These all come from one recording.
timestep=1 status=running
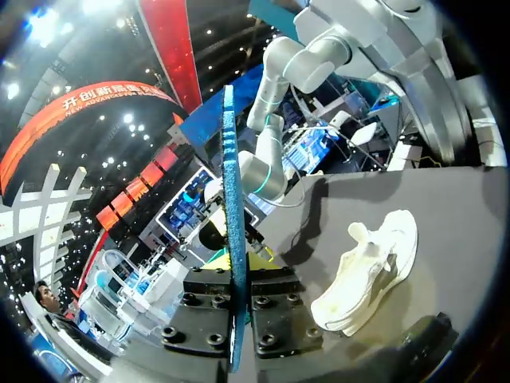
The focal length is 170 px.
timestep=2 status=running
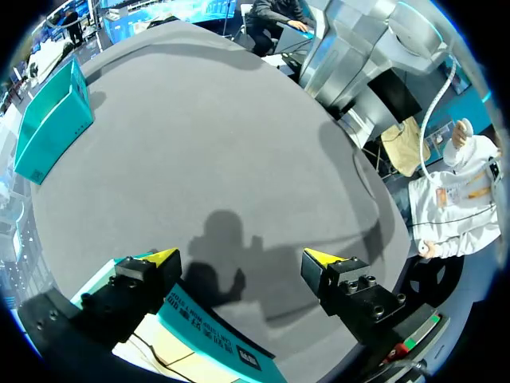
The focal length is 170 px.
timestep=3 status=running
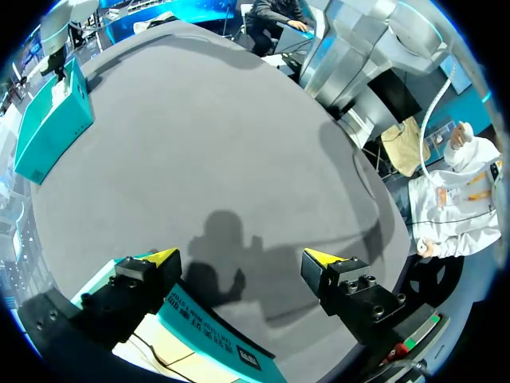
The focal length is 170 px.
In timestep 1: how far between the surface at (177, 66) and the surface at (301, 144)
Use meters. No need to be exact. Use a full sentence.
Between the surface at (177, 66) and the surface at (301, 144), the distance is 3.7 m.

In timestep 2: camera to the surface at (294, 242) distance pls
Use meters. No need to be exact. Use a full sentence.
By my estimate, the surface at (294, 242) is 0.3 m from the camera.

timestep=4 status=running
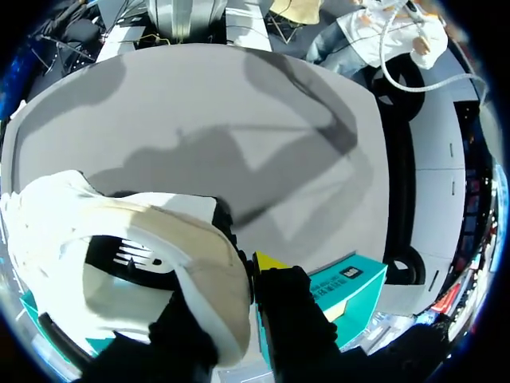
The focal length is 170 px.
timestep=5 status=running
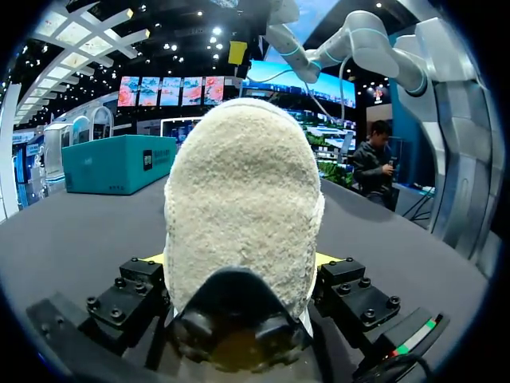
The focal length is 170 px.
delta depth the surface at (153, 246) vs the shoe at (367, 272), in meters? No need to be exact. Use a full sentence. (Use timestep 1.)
The difference in camera distance, the surface at (153, 246) minus the shoe at (367, 272), is 5.5 m.

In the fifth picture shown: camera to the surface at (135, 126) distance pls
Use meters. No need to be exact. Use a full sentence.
The surface at (135, 126) appears at a camera distance of 4.7 m.

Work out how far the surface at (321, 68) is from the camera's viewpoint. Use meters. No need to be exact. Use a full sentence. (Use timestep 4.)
The depth of the surface at (321, 68) is 0.4 m.

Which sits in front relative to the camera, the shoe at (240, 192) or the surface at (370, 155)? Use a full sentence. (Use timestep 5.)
Of the surface at (370, 155) and the shoe at (240, 192), the one nearer the lens is the shoe at (240, 192).

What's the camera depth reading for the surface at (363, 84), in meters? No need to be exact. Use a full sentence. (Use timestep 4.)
The depth of the surface at (363, 84) is 1.6 m.

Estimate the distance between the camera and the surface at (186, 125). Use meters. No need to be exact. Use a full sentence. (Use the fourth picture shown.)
The estimated depth of the surface at (186, 125) from the camera is 0.3 m.

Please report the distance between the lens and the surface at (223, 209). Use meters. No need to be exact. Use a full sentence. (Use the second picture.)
The surface at (223, 209) appears at a camera distance of 0.3 m.

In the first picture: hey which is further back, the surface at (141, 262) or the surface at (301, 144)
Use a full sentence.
Comparing how far the surface at (141, 262) and the surface at (301, 144) are from the camera, the farther is the surface at (141, 262).

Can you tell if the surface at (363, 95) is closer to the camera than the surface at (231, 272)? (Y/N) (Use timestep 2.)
N

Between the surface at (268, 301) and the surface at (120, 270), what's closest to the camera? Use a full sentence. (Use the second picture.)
When the surface at (268, 301) and the surface at (120, 270) are compared by distance to the camera, the closer is the surface at (120, 270).

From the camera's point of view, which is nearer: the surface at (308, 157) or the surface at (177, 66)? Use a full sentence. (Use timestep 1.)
When the surface at (308, 157) and the surface at (177, 66) are compared by distance to the camera, the closer is the surface at (308, 157).

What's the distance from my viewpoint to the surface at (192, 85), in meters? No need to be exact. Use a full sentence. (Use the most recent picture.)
The distance between the lens and the surface at (192, 85) is 4.8 m.

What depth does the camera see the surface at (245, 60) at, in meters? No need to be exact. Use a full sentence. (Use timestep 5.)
Looking through the camera, the surface at (245, 60) is about 0.2 m away.

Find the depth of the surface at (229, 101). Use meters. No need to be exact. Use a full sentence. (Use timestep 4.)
The z-distance from the camera to the surface at (229, 101) is 0.3 m.

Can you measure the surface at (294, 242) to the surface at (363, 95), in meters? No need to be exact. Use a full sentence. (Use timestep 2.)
As the crow flies, the surface at (294, 242) to the surface at (363, 95) is 1.1 m.

